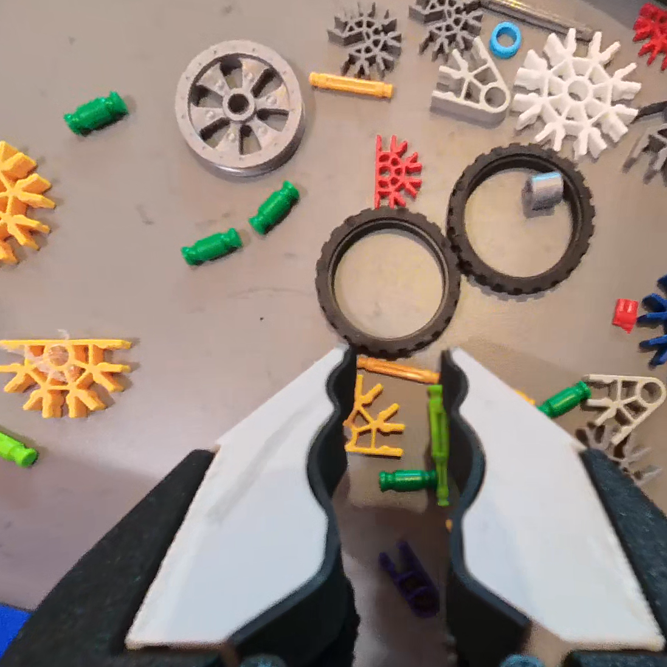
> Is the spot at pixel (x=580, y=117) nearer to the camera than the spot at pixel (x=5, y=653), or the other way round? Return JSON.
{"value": "spot at pixel (x=5, y=653)"}
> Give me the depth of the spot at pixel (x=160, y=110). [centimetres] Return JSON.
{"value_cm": 17.5}
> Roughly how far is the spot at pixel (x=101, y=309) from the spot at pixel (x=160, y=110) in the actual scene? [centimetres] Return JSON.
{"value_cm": 6.5}
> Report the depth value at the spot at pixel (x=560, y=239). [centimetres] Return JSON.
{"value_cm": 15.1}
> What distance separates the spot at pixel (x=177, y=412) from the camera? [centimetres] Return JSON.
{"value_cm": 15.9}
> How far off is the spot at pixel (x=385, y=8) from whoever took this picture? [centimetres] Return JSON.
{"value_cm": 16.6}
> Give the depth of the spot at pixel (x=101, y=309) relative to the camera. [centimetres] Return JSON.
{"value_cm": 16.8}
